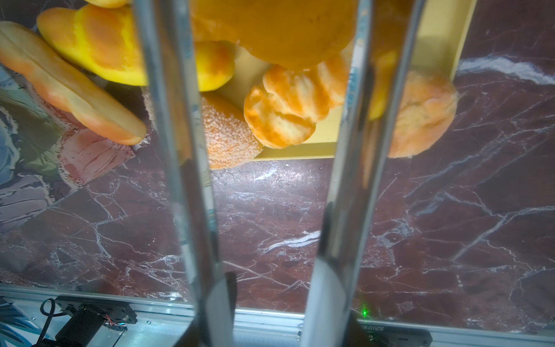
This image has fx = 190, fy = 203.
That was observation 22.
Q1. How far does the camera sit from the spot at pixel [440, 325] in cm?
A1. 33

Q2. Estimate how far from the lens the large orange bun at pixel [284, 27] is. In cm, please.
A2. 9

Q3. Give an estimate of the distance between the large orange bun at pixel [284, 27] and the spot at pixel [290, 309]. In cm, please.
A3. 42

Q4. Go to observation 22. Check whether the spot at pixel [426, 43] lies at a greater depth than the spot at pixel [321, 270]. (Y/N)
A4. Y

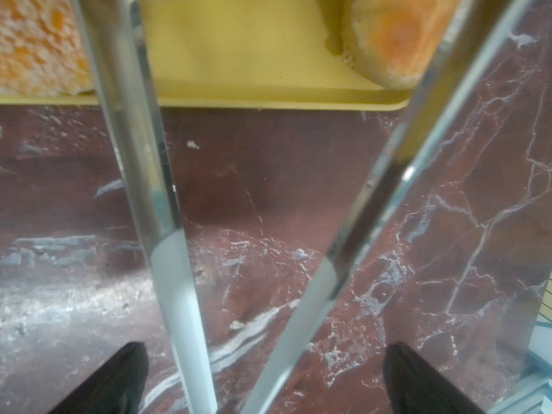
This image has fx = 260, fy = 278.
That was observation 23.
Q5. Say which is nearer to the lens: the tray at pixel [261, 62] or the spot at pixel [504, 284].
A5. tray at pixel [261, 62]

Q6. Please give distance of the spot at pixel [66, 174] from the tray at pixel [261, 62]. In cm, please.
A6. 10

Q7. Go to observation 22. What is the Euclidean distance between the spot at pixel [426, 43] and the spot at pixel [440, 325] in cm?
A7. 41

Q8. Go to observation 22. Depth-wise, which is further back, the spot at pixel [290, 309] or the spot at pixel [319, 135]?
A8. spot at pixel [290, 309]

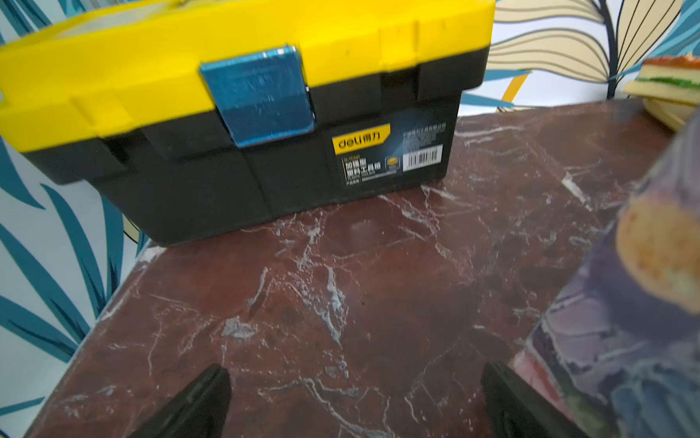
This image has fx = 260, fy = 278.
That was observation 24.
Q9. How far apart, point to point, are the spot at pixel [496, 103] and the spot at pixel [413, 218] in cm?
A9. 27

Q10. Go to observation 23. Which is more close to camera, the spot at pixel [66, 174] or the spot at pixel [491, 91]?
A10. spot at pixel [66, 174]

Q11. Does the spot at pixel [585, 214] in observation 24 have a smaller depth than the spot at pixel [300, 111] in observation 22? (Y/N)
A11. N

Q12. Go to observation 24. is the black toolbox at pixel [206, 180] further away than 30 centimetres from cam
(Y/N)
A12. N

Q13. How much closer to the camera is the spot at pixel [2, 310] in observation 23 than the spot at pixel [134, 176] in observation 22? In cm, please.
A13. 16

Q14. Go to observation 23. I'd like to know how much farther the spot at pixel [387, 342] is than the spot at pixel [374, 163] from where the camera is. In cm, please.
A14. 5

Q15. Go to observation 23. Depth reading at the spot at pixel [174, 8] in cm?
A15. 10

